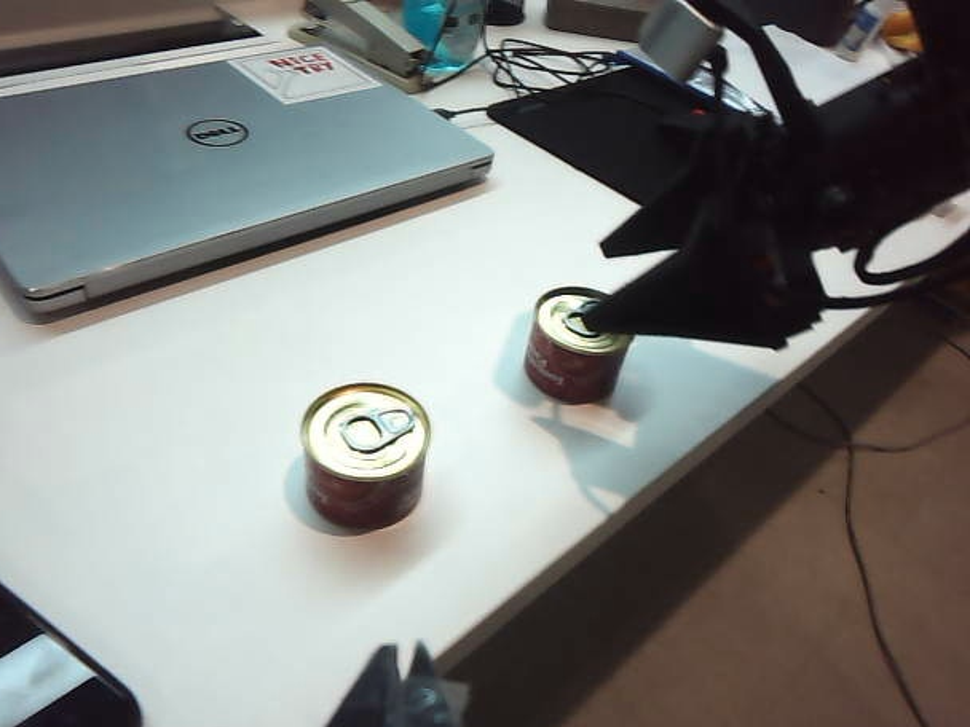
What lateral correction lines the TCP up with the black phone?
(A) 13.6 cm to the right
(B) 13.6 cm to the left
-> B
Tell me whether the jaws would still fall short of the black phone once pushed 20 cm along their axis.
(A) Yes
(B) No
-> B
